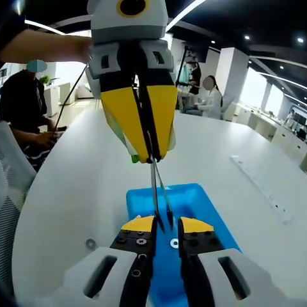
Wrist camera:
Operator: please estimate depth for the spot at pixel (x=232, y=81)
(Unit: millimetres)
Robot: 3048 millimetres
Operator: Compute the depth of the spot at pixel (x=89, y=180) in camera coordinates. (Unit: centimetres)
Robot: 25.7 centimetres
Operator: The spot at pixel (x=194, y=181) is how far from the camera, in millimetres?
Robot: 296 millimetres
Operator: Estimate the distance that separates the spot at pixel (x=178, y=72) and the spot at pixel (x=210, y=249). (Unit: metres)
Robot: 1.926 metres
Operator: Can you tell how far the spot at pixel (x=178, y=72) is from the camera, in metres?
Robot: 1.574 metres
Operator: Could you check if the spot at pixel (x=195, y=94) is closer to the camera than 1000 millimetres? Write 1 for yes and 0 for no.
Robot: 0
